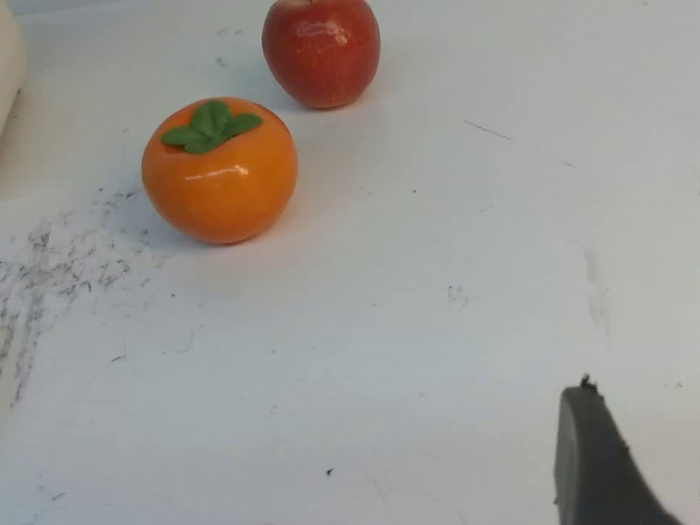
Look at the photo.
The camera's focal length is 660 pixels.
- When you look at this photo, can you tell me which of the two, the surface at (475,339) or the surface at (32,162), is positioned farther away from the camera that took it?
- the surface at (32,162)
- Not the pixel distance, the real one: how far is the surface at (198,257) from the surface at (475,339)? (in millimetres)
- about 167 mm
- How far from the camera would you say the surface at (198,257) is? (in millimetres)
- about 377 mm
